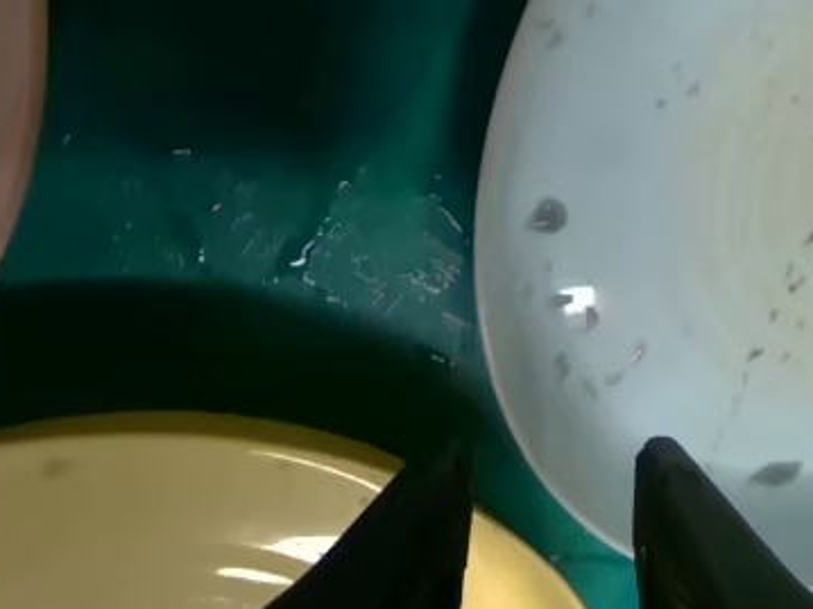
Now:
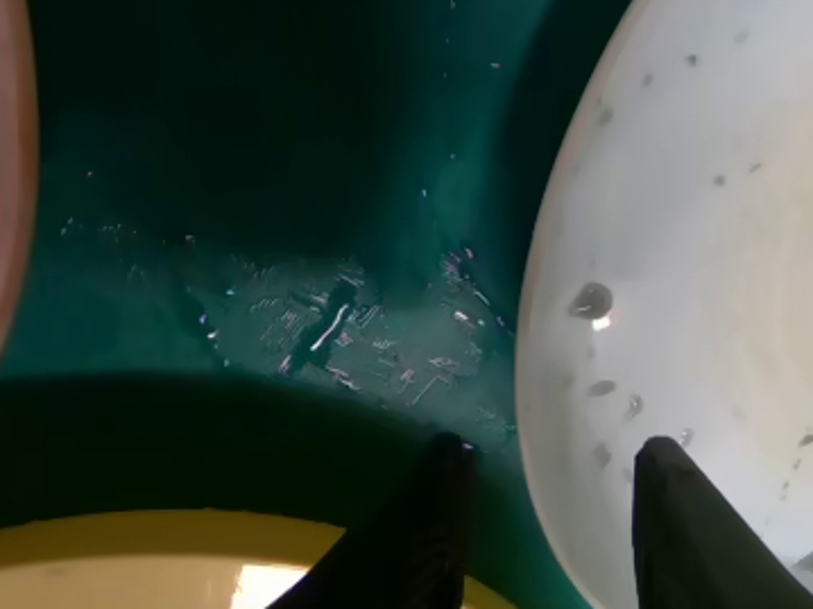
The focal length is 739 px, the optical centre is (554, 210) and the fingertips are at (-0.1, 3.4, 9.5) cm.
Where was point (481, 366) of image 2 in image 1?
[447, 278]
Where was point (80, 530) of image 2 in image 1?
[76, 424]
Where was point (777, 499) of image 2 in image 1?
[729, 414]
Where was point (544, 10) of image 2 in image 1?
out of view
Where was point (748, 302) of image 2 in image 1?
[693, 219]
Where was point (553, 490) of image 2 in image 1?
[520, 399]
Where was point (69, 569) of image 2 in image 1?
[67, 453]
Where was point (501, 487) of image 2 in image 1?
[471, 397]
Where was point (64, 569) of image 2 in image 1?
[62, 453]
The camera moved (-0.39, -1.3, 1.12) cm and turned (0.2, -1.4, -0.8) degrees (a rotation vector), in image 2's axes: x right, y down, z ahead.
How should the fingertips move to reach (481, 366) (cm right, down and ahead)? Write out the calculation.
In image 1: (447, 278)
Lens distortion: small
Without the rotation = (447, 278) rotated by (-0.2, 1.4, 0.8) degrees = (464, 279)
Parallax in y = 279 - 366 = -87 px
Pixels from centre = 279 - 210 = 69 px
Depth = (focal length * move down - pixels from centre * move ahead) / parallax = (739 * (-1.3) - 69 * 1.12) / (-87) = (-960.7 - 77.28) / (-87) = -1037.98 / (-87) = 11.9 cm
Right of the camera = (x - centre x) * depth / focal length = (481 - 554) * 11.9 / 739 = -1.2 cm
Down from the camera = (y - centre y) * depth / focal length = (366 - 210) * 11.9 / 739 = 2.5 cm
Offset = (right, down, depth) - fingertips = (-1.2, 2.5, 11.9) - (-0.1, 3.4, 9.5) = (-1.1, -0.9, 2.4) cm
If I closed now, would that point be between the fingertips? no
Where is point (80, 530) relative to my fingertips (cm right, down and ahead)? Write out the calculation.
In image 1: (76, 424)
Lens distortion: small
Without the rotation = (76, 424) rotated by (-0.2, 1.4, 0.8) degrees = (98, 417)
Parallax in y = 417 - 530 = -113 px
Pixels from centre = 417 - 210 = 207 px
Depth = (focal length * move down - pixels from centre * move ahead) / parallax = (739 * (-1.3) - 207 * 1.12) / (-113) = (-960.7 - 231.84) / (-113) = -1192.54 / (-113) = 10.6 cm
Right of the camera = (x - centre x) * depth / focal length = (80 - 554) * 10.6 / 739 = -6.8 cm
Down from the camera = (y - centre y) * depth / focal length = (530 - 210) * 10.6 / 739 = 4.6 cm
Offset = (right, down, depth) - fingertips = (-6.8, 4.6, 10.6) - (-0.1, 3.4, 9.5) = (-6.7, 1.2, 1.1) cm
If I closed now, would that point be between the fingertips? no
